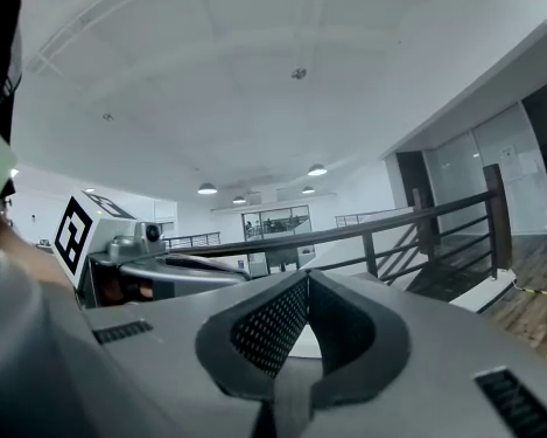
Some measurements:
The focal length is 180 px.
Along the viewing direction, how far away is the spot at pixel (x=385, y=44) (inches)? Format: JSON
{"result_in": 62.9}
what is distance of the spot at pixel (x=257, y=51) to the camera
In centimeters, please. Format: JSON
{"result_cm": 201.5}
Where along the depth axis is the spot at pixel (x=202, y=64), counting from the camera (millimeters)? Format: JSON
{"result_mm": 2176}
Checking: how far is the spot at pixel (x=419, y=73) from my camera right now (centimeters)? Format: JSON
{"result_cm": 138.0}
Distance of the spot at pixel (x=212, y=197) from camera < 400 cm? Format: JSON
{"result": false}
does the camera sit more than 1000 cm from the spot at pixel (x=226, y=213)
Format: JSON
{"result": false}
